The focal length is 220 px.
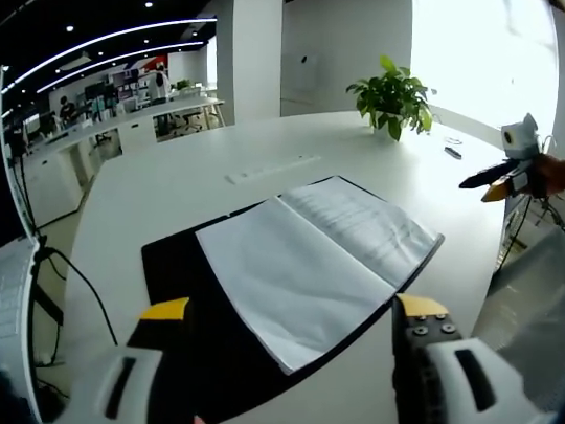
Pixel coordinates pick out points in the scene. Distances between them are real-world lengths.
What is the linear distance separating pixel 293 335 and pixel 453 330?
0.668ft

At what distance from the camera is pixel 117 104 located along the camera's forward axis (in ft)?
7.079

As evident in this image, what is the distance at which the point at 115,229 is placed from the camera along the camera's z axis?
1.254ft

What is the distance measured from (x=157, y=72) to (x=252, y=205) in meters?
4.512

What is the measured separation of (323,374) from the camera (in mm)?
189

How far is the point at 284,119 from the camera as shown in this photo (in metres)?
1.135

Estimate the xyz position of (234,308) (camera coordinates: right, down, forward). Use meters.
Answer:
(-0.062, 0.125, 0.262)

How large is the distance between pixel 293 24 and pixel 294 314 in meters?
4.025

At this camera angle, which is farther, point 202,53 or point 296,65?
point 202,53

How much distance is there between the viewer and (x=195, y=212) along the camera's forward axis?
43.9 centimetres

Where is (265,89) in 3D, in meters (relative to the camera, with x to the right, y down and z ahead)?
(-0.253, -1.668, 2.684)

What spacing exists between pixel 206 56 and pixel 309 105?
16.089 feet

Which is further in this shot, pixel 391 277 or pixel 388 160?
pixel 388 160

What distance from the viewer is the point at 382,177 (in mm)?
558

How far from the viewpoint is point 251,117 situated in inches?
110.64

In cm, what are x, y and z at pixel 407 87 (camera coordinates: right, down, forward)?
(51.7, -51.3, 70.0)

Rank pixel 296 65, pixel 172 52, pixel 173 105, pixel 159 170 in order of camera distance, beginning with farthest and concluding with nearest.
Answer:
pixel 172 52 > pixel 296 65 > pixel 173 105 > pixel 159 170

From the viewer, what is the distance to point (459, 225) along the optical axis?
0.375 metres

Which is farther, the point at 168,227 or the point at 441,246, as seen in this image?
the point at 168,227

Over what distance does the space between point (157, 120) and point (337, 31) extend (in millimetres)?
3639

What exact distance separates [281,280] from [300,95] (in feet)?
11.524

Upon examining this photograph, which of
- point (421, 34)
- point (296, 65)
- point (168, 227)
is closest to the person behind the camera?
point (168, 227)

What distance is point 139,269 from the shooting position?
30.4cm
